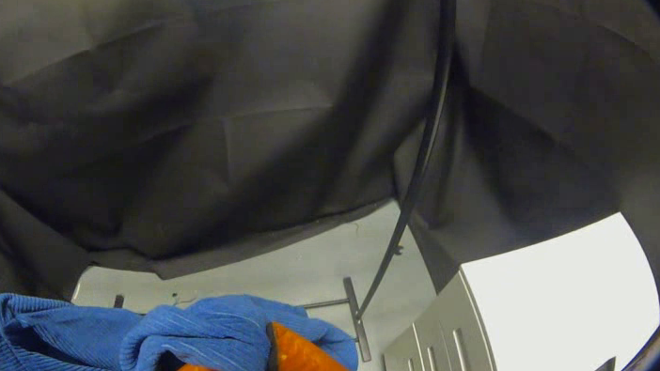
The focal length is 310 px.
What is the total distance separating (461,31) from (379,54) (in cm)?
28.4

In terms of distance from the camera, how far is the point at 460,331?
1.243 feet

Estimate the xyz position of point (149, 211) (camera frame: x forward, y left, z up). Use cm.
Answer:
(81.9, 55.9, -9.4)

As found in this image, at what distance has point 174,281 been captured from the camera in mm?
907

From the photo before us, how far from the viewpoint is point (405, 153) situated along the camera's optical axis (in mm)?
1101

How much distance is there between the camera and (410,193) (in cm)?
47.3

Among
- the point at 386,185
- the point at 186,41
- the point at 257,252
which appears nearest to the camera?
the point at 186,41

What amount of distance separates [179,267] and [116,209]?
0.324m

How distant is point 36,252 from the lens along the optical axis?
23.66 inches

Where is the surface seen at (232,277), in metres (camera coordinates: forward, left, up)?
(0.961, 0.327, -0.366)

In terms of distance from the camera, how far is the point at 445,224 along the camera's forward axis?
3.725 ft

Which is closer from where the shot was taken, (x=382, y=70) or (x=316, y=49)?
(x=316, y=49)

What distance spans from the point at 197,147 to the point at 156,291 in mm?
597

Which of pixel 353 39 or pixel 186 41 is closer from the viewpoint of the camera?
pixel 186 41

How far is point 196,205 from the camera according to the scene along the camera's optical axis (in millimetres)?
853

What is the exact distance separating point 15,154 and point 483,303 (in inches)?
45.25

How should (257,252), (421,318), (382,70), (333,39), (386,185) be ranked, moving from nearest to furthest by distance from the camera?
(421,318), (333,39), (382,70), (257,252), (386,185)

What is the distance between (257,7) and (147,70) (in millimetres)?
345

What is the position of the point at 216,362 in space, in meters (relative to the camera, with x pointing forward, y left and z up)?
(0.089, 0.038, -0.076)

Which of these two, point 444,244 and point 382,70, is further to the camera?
point 444,244

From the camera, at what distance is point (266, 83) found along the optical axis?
2.516ft

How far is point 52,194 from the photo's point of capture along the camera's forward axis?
62.9 cm

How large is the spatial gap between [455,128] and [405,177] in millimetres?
307
